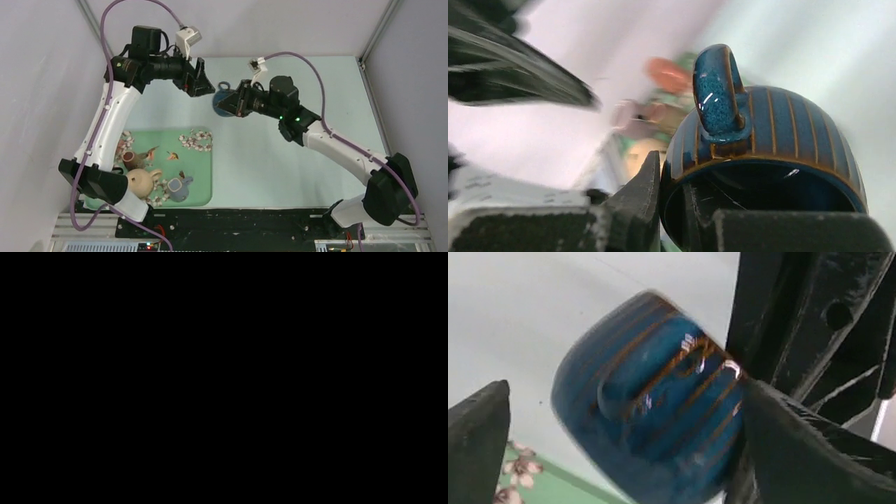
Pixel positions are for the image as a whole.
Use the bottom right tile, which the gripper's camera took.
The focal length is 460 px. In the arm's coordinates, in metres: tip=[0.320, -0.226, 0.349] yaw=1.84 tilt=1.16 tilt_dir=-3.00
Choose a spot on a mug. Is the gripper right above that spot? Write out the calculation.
Mug: at (652, 416)
Going straight down, the gripper lands at: (626, 391)
Error right in the picture ≈ 0.008 m
Error up in the picture ≈ -0.007 m
Picture right, in the arm's axes = (cos(yaw), sin(yaw)) = (cos(1.84), sin(1.84)) = (-0.266, 0.964)
Picture up, in the arm's axes = (-sin(yaw), cos(yaw)) = (-0.964, -0.266)
Move = error right × picture right + error up × picture up = 0.008 × (-0.266, 0.964) + (-0.007) × (-0.964, -0.266) = (0.005, 0.010) m
Goal = tip + move = (0.320, -0.226) + (0.005, 0.010) = (0.325, -0.216) m
Length of the move = √(0.005² + 0.010²) = 0.011 m
Lined up (within 0.02 m)? 0.011 < 0.02, so yes
